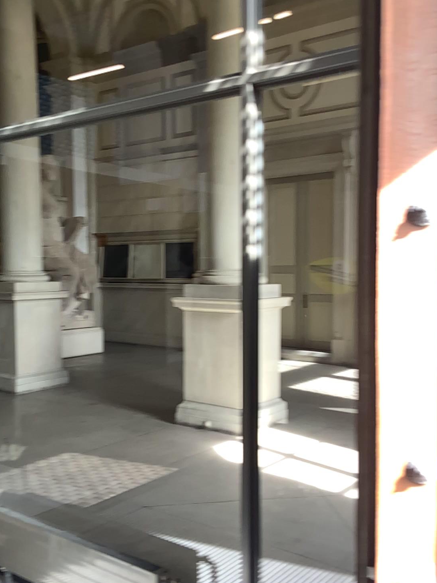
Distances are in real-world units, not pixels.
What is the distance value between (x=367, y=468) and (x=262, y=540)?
2.64m

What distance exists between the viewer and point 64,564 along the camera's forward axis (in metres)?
2.86

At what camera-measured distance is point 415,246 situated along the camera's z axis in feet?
4.16

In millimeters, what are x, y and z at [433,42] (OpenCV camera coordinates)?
(419, -485, 1240)

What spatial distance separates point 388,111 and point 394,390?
561mm

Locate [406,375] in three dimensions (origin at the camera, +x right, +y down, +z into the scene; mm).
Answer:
(380, 170, 1280)

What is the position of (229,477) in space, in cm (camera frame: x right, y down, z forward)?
(8, 141, 481)

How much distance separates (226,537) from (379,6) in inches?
128

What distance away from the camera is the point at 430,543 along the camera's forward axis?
1.28 meters

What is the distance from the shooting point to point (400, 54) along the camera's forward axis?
126 centimetres

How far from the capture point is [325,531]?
12.8 ft

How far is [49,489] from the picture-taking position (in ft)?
14.9

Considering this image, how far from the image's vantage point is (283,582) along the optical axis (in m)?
3.23

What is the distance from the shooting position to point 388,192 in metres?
1.28

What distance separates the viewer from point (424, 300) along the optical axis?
4.14ft
